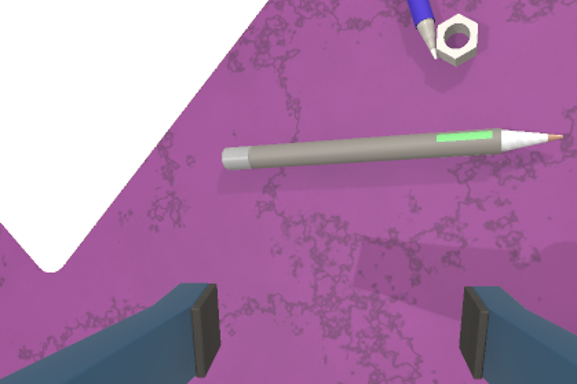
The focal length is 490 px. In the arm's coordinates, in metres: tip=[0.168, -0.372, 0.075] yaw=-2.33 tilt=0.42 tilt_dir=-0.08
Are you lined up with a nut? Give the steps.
Nut: pixel (450, 29)
Going straight down, the gripper lands at: (380, 301)
Error right in the image ≈ 0.029 m
Error up in the image ≈ 0.113 m
Image right, in the arm's axes = (cos(yaw), sin(yaw)) = (cos(-2.33), sin(-2.33)) = (-0.688, -0.725)
Image up, in the arm's axes = (-sin(yaw), cos(yaw)) = (0.725, -0.688)
Move = error right × image right + error up × image up = 0.029 × (-0.688, -0.725) + 0.113 × (0.725, -0.688) = (0.062, -0.099) m
Goal = tip + move = (0.168, -0.372) + (0.062, -0.099) = (0.230, -0.471) m
Distance to move = √(0.062² + (-0.099)²) = 0.117 m
Lined up (within 0.02 m)? 0.117 ≥ 0.02, so no
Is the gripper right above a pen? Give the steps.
Pen: pixel (382, 149)
Going straight down, the gripper lands at: (380, 301)
Error right in the image ≈ 0.002 m
Error up in the image ≈ 0.064 m
Image right, in the arm's axes = (cos(yaw), sin(yaw)) = (cos(-2.33), sin(-2.33)) = (-0.688, -0.725)
Image up, in the arm's axes = (-sin(yaw), cos(yaw)) = (0.725, -0.688)
Move = error right × image right + error up × image up = 0.002 × (-0.688, -0.725) + 0.064 × (0.725, -0.688) = (0.045, -0.045) m
Goal = tip + move = (0.168, -0.372) + (0.045, -0.045) = (0.213, -0.417) m
Distance to move = √(0.045² + (-0.045)²) = 0.064 m
Lined up (within 0.02 m)? 0.064 ≥ 0.02, so no
